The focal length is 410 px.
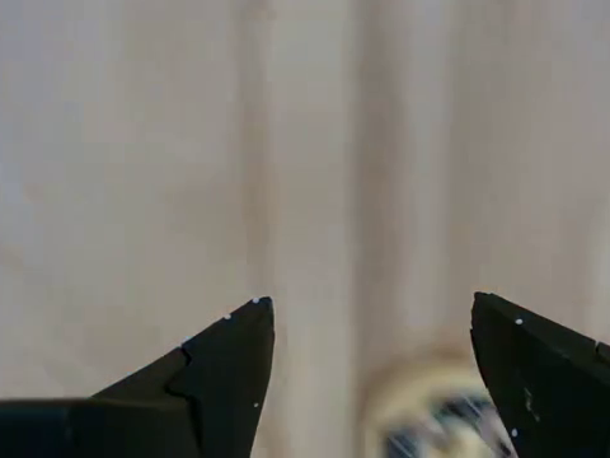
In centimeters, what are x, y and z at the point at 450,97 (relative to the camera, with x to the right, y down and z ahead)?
(6.9, -6.2, 19.1)

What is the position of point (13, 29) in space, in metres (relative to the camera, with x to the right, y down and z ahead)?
(-0.112, -0.076, 0.165)

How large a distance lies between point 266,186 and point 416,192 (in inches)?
2.86

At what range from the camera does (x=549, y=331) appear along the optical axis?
0.077 m

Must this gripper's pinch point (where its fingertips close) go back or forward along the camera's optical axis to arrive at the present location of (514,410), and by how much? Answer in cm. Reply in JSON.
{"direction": "back", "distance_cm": 2.6}

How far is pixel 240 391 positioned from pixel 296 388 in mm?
146

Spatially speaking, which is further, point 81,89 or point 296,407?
point 296,407

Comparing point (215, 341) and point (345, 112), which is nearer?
point (215, 341)

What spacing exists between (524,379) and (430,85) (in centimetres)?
14.7

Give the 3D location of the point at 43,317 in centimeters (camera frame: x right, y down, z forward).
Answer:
(-11.7, 4.0, 19.1)

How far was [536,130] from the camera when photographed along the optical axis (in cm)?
20.0

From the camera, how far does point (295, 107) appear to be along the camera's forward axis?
0.183 meters

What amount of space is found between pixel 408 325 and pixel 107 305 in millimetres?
148

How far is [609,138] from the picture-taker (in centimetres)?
20.6

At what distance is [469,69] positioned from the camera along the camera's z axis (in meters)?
0.189

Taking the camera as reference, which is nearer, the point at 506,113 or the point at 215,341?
the point at 215,341

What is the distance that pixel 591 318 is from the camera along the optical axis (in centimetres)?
23.0

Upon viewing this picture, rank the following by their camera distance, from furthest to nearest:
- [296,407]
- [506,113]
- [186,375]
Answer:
[296,407] → [506,113] → [186,375]

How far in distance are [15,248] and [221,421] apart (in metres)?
0.159

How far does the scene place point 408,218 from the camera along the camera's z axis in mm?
201

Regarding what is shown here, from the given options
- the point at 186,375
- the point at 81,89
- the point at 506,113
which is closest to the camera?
the point at 186,375

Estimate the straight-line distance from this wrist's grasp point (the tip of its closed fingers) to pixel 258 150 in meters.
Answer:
0.102

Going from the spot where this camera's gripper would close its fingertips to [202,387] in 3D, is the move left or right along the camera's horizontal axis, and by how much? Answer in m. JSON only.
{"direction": "left", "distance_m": 0.033}

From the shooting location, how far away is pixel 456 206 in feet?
0.667

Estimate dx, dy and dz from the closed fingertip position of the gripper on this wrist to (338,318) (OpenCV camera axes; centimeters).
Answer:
(0.0, 2.5, 10.0)

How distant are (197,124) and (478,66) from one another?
0.433 feet

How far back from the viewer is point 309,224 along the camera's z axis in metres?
0.196
